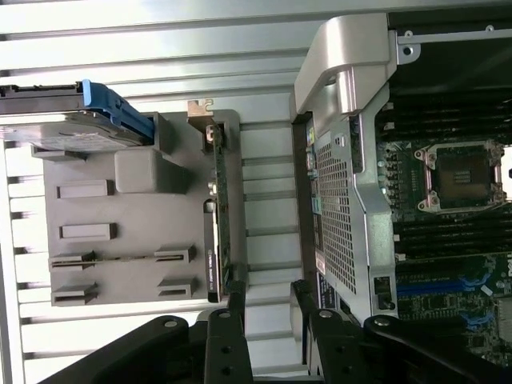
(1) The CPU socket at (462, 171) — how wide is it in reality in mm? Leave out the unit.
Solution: 82
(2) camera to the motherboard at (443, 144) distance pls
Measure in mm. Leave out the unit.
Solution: 333
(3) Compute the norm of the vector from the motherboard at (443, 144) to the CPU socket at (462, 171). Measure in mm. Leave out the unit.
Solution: 36
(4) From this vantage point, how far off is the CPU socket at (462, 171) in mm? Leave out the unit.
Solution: 334
